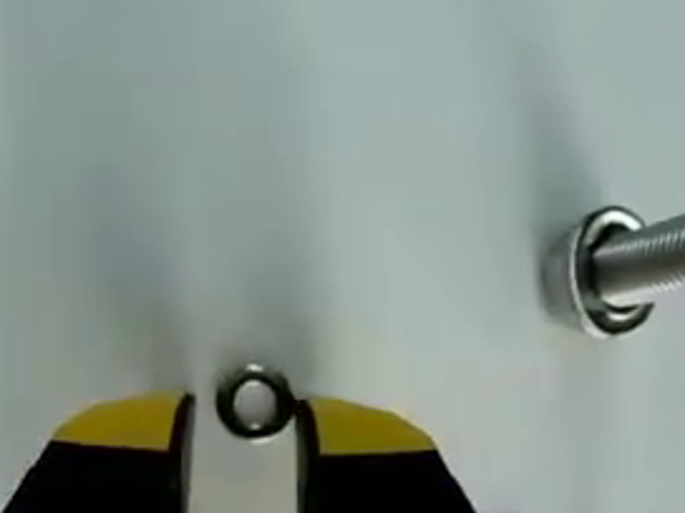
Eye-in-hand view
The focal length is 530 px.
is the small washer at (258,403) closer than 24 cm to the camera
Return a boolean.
true
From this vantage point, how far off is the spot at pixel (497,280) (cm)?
approx. 14.1 cm
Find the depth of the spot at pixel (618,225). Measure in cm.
approx. 13.1 cm
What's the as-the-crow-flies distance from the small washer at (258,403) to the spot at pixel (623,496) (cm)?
approx. 12.2 cm
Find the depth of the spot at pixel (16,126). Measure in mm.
approx. 119 mm
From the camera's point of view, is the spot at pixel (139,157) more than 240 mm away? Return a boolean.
false
